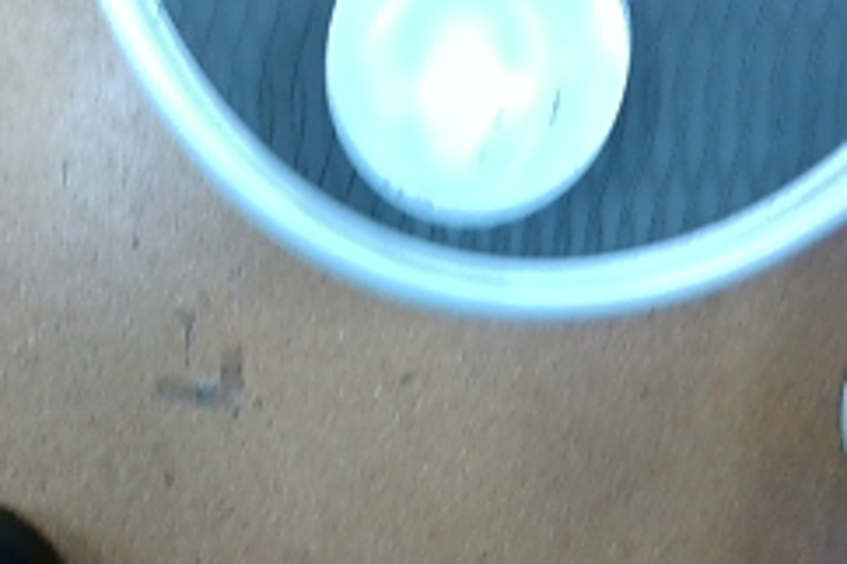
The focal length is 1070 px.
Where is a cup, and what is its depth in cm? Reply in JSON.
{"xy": [477, 92], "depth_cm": 32.3}
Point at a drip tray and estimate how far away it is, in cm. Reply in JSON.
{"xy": [253, 99], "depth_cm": 34.1}
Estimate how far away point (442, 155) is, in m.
0.327
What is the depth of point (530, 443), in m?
0.547
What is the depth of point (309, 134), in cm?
34.3
